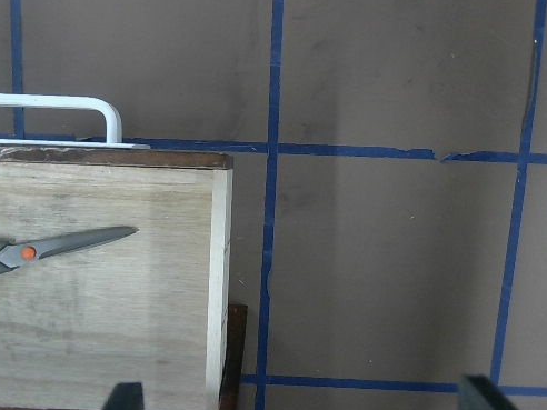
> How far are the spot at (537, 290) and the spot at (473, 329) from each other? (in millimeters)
73 mm.
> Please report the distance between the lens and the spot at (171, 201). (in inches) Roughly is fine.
15 in.
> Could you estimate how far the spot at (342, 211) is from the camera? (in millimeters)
499 mm.
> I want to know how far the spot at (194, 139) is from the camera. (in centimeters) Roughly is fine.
49 cm.
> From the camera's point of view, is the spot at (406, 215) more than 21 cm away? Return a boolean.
True
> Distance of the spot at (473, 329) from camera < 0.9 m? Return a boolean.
True
